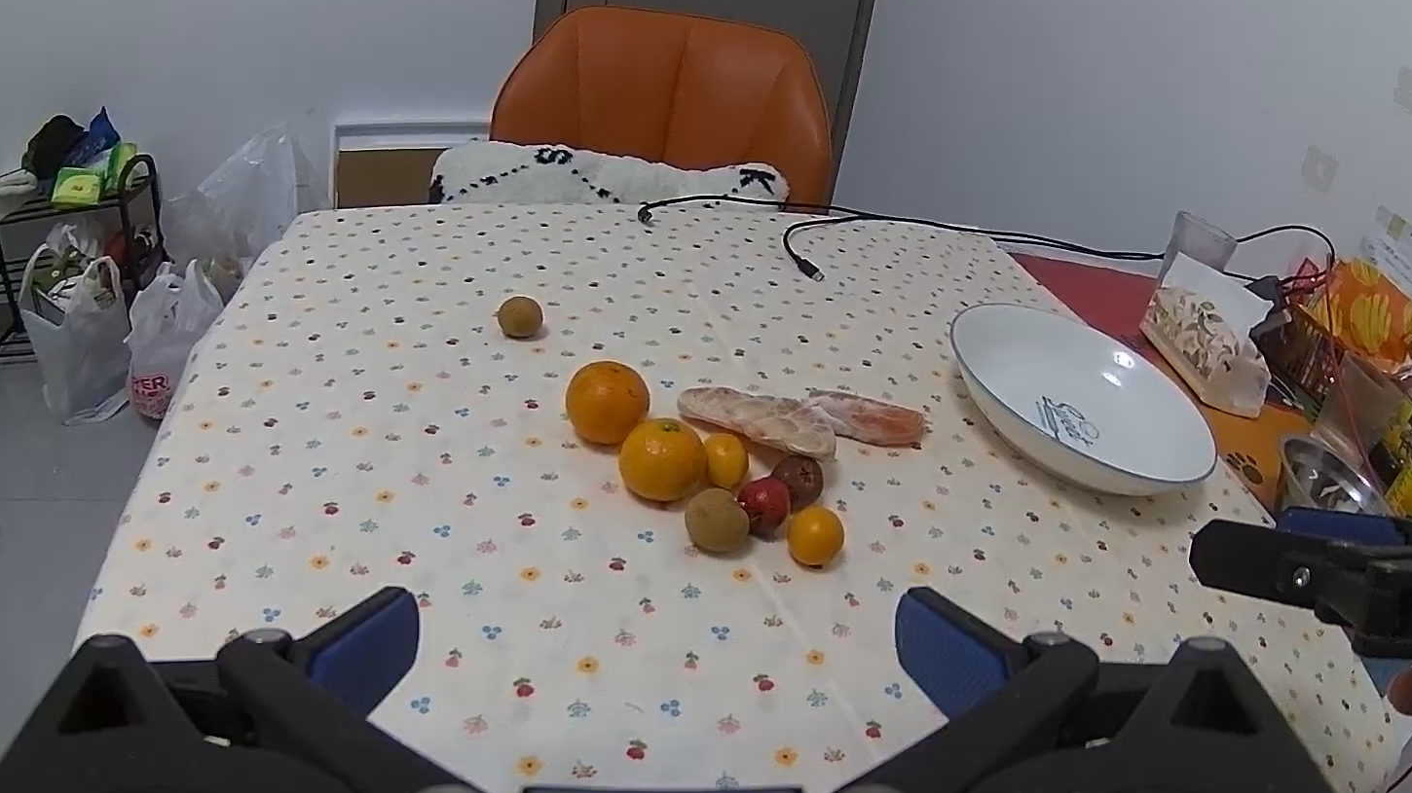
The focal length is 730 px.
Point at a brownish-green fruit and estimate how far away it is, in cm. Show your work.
Pixel: (715, 520)
Edges: (696, 495), (735, 549)
Size in the image = √((735 − 696)² + (549 − 495)²) = 67 px
Real size ≈ 2.9 cm
Depth = focal length × real size / size in the image = 730 × 2.9 / 67 = 31.6 cm
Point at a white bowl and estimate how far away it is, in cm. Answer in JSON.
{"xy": [1066, 392], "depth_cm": 47.0}
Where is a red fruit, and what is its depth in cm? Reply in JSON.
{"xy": [763, 498], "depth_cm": 31.8}
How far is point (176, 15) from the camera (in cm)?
126.9
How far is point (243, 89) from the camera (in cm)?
144.5
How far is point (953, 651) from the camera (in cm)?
11.3
